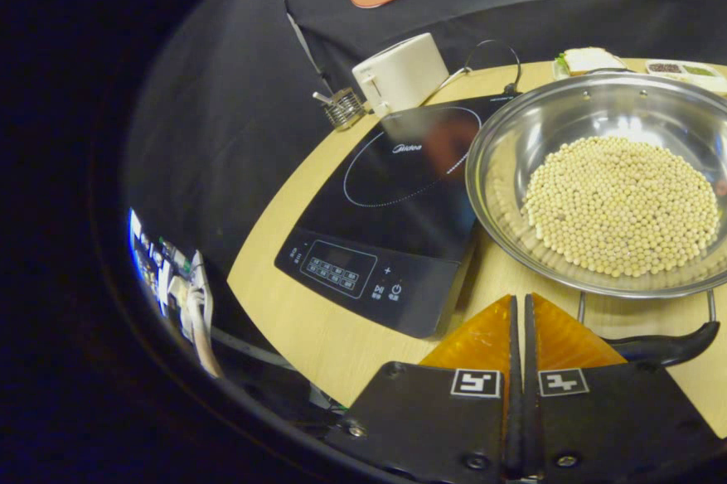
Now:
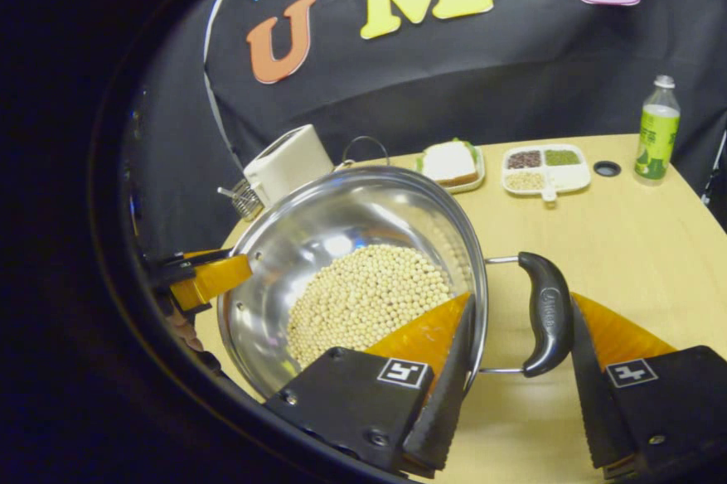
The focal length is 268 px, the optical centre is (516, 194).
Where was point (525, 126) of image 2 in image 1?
[647, 49]
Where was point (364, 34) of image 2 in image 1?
out of view
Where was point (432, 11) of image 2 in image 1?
out of view
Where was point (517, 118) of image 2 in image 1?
[643, 43]
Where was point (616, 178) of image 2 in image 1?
out of view
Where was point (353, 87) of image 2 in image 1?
[473, 5]
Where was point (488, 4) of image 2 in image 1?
out of view
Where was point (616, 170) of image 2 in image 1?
out of view
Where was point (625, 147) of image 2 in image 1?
out of view
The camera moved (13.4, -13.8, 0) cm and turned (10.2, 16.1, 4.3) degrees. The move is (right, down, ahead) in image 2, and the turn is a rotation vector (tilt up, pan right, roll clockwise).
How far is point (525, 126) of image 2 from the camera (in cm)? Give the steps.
Match in image 1: (647, 49)
Lens distortion: too large to triangulate
Depth ≈ 73.4 cm
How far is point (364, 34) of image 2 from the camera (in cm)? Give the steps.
Match in image 1: out of view, so can't triangulate
Depth ≈ 51.5 cm
